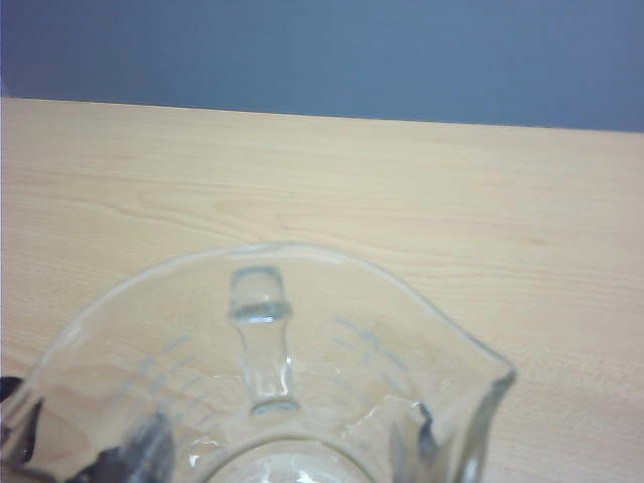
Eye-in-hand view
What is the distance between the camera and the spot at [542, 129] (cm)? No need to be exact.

42 cm

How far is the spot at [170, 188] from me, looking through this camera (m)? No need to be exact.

0.36 m

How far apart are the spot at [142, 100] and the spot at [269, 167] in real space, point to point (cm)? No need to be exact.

24 cm

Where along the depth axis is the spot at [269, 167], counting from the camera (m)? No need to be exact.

0.38 m

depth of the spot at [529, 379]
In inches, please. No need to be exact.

8 in

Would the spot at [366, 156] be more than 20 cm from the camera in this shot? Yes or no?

Yes

